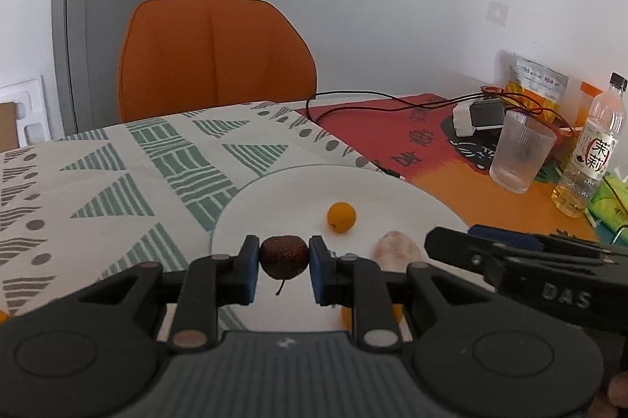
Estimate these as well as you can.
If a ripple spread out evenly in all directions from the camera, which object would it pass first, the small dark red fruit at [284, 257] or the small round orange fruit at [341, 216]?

The small dark red fruit.

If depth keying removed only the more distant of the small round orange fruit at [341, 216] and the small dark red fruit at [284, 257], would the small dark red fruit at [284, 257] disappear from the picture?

No.

